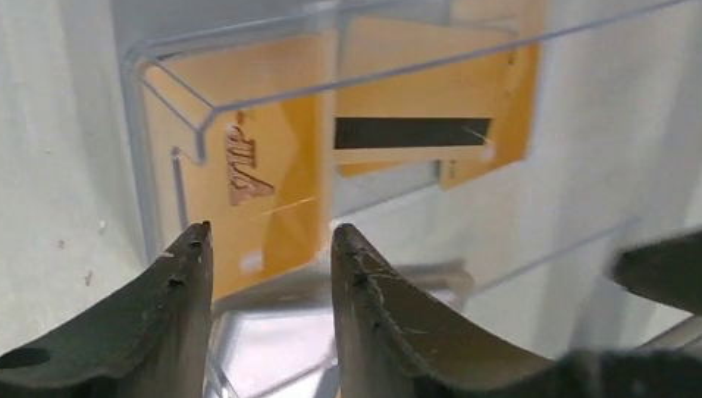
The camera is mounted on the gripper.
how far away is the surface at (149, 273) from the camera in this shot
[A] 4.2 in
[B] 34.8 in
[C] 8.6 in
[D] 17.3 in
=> A
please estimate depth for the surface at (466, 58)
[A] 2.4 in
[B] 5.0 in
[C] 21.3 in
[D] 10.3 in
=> D
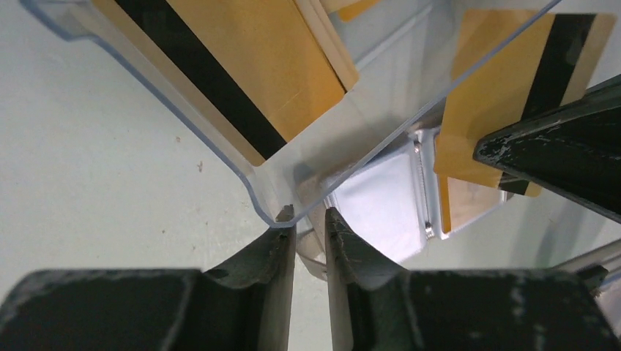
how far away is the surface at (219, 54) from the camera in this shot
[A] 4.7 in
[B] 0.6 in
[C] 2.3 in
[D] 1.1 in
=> A
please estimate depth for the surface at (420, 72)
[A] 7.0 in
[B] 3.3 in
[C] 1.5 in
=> A
